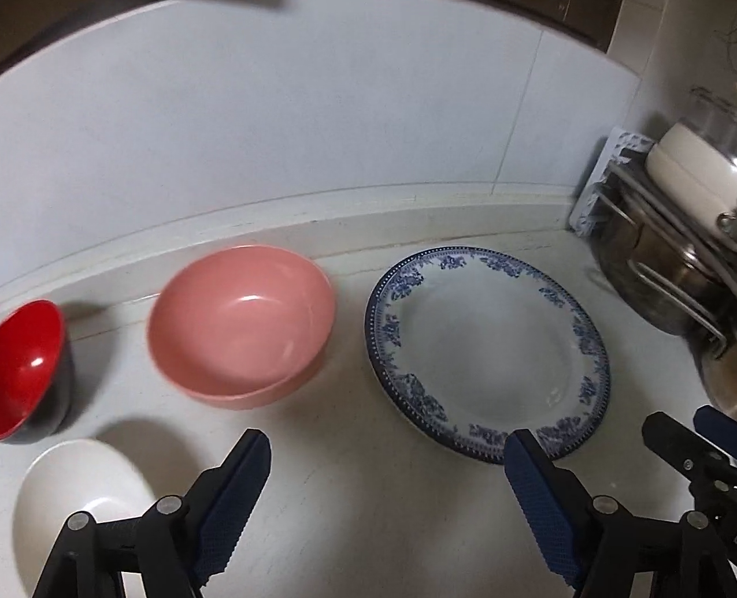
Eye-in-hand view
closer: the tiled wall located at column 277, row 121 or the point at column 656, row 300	The tiled wall located at column 277, row 121.
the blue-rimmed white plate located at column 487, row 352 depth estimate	0.28 m.
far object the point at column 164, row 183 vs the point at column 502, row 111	The point at column 502, row 111.
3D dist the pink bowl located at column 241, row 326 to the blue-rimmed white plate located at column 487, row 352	0.20 m.
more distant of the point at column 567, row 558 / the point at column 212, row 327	The point at column 212, row 327.
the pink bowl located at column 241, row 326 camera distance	0.26 m.
